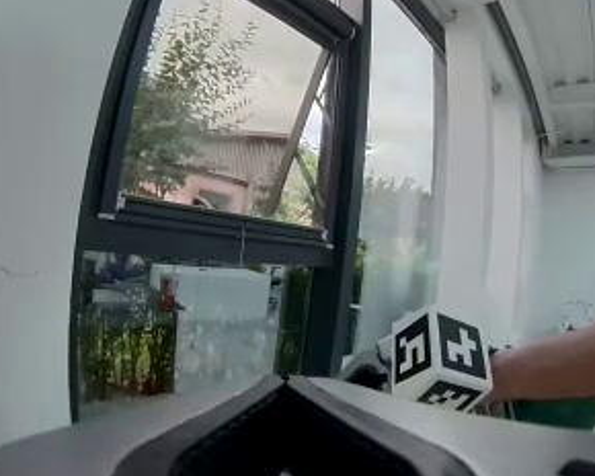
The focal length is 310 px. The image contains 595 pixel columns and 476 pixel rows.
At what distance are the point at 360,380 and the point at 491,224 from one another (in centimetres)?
150.8

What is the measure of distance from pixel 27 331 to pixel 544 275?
14.832 feet

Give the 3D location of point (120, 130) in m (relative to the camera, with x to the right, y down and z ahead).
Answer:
(-0.355, -0.216, 0.546)

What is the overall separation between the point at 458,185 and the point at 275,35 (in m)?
1.15

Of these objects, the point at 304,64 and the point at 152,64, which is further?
the point at 304,64

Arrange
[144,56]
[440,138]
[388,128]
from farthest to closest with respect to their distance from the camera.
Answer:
1. [440,138]
2. [388,128]
3. [144,56]

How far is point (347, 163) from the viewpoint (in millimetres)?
1000

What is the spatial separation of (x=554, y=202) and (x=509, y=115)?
195.2cm

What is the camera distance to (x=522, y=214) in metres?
2.13

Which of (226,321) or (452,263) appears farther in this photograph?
(452,263)

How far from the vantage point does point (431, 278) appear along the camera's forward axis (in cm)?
198.1

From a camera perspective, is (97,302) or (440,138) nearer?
(97,302)

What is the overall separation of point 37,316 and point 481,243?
1646mm

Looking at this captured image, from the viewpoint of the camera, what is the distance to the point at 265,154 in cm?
88.8

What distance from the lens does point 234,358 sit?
1168 millimetres

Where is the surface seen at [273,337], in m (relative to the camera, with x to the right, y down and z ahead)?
(-0.091, 0.391, 1.178)

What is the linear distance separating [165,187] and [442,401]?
688mm

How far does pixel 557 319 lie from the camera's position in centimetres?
312.6

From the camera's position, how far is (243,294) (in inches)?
44.70

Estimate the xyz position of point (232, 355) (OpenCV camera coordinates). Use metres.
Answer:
(-0.252, 0.468, 1.163)

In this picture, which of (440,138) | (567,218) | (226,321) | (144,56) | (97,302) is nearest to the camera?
(144,56)

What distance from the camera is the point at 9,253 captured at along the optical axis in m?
0.27

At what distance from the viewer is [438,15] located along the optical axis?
1.53 m
